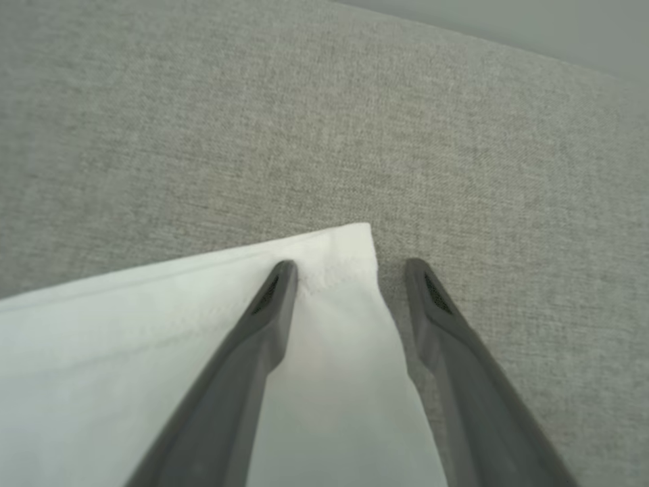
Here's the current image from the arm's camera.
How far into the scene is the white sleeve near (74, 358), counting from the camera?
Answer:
about 85 millimetres
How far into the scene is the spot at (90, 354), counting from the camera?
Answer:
about 86 millimetres
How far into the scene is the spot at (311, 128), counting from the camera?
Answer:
about 105 millimetres
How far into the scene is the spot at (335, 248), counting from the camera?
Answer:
about 99 millimetres
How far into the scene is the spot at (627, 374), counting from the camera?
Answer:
about 101 millimetres
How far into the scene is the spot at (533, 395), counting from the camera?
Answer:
about 95 millimetres
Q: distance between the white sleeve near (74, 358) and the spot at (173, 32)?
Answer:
about 102 millimetres
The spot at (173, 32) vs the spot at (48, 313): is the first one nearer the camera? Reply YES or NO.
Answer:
NO
